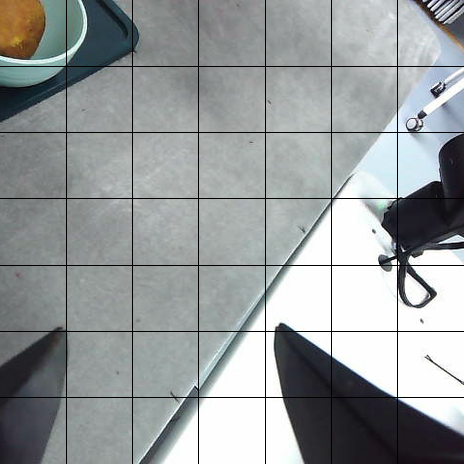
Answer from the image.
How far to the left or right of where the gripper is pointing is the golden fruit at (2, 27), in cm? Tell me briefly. From here, 12.6cm to the left.
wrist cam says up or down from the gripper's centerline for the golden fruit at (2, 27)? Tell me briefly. Up in the wrist-cam view.
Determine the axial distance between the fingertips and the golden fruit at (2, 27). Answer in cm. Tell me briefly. Looks like 25.2cm.
